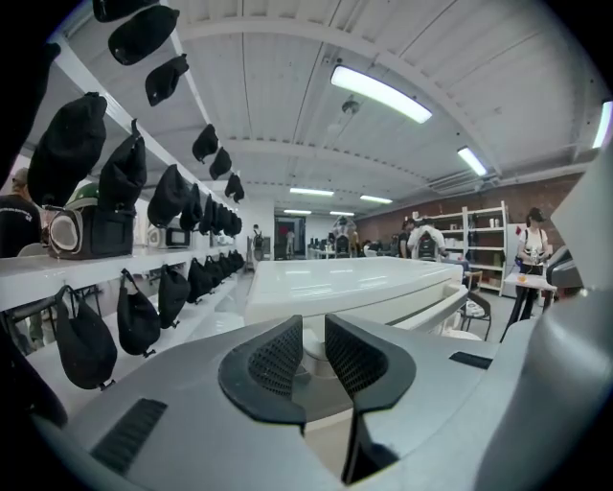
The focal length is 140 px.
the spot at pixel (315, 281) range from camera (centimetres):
17.9
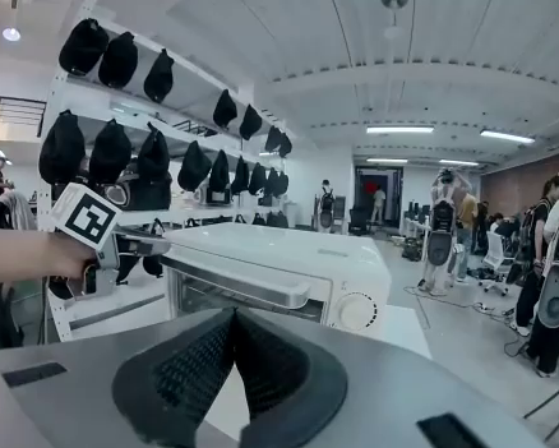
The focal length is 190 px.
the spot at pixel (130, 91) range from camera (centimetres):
90.8
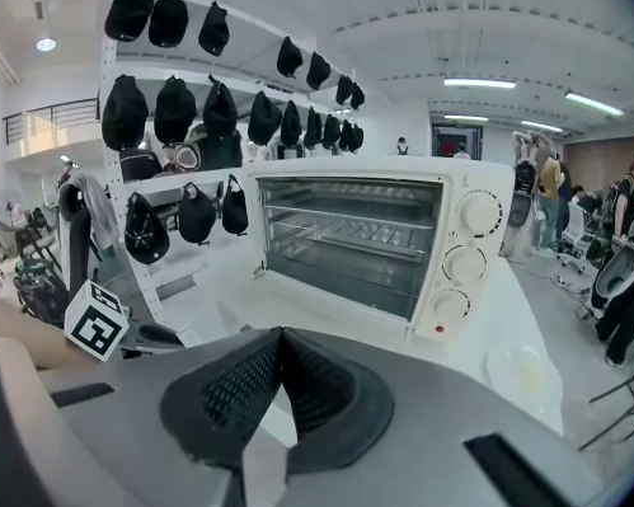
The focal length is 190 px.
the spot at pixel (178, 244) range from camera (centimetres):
82.2
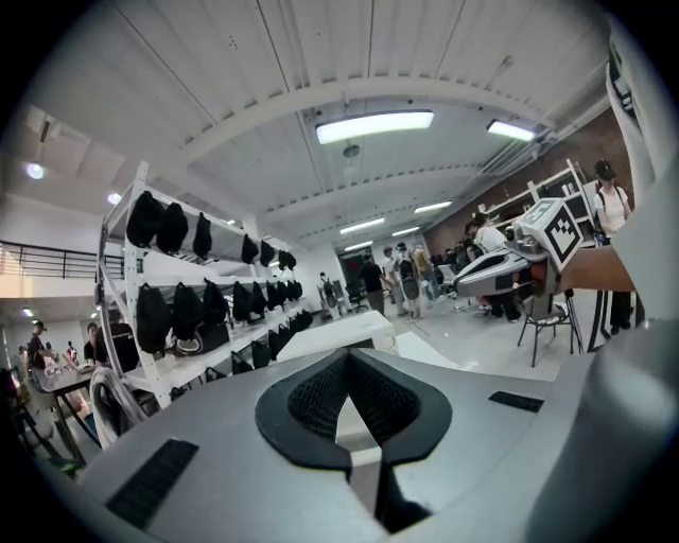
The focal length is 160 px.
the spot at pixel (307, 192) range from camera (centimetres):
279.7
